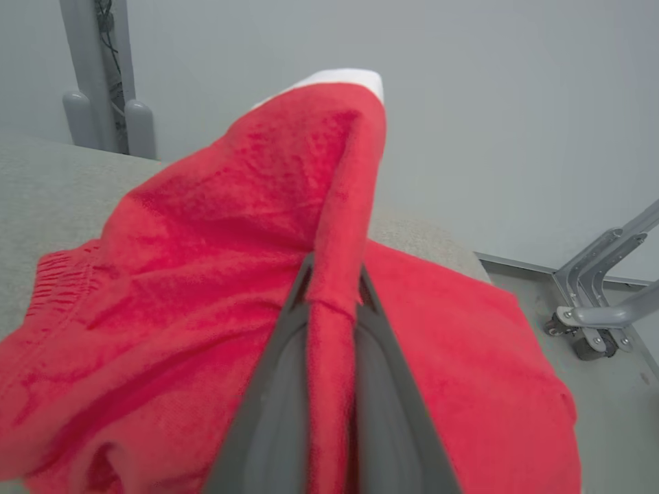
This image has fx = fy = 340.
The actual distance between the surface at (230, 87) and the surface at (20, 292) is close to 42.1 centimetres.
Along the camera's viewing axis, the surface at (230, 87) is 48.9 centimetres out.
In this image, the depth of the surface at (572, 129) is roughly 55.2 centimetres.
The z-distance from the camera to the surface at (489, 43) is 45.2 centimetres.
From the lens, the surface at (20, 292) is about 15.5 centimetres away.
Comparing how far the surface at (195, 78) and the surface at (642, 385) are from the camera, the farther is the surface at (642, 385).
The estimated depth of the surface at (517, 224) from the camera is 71.6 centimetres.
